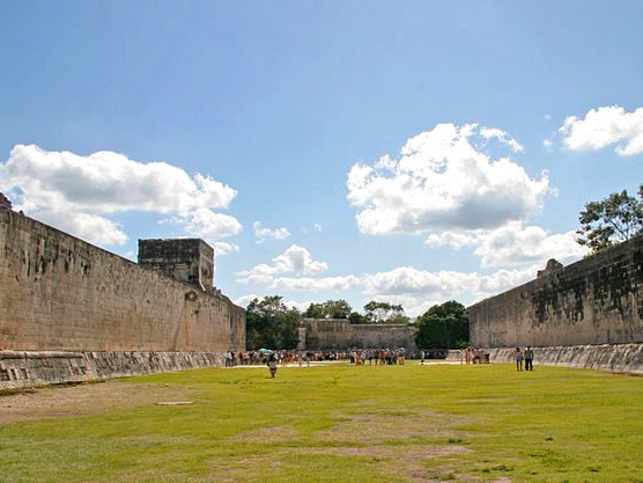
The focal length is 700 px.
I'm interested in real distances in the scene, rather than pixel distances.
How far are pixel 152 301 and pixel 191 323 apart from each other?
661 cm

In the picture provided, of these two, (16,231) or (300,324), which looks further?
(300,324)

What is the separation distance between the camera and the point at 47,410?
1085 cm

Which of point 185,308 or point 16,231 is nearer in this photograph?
point 16,231

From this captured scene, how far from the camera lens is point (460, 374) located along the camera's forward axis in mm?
22140

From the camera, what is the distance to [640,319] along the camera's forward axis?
1960 cm

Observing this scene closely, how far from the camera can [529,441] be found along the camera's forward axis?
21.5 ft

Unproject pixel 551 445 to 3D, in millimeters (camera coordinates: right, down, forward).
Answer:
(2121, 1884, 6311)

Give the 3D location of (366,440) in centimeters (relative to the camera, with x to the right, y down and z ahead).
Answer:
(45, 202, 706)

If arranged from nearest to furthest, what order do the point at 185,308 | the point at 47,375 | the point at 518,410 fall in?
the point at 518,410, the point at 47,375, the point at 185,308

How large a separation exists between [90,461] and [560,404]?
6.85 meters

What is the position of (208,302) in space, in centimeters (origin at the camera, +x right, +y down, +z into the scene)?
(-618, 338, 3907)

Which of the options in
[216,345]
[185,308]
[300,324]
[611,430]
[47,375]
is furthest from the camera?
[300,324]

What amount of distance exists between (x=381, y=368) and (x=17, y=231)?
1965cm

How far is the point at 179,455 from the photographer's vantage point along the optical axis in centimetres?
627

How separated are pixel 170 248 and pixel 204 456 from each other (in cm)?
3732

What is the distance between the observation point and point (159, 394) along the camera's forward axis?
1448 cm

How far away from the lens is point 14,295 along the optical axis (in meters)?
16.4

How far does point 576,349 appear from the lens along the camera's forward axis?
968 inches

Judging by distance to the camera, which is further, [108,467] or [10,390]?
[10,390]

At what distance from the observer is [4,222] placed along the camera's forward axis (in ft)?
52.3

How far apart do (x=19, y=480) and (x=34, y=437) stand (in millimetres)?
2592

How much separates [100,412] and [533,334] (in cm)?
2603
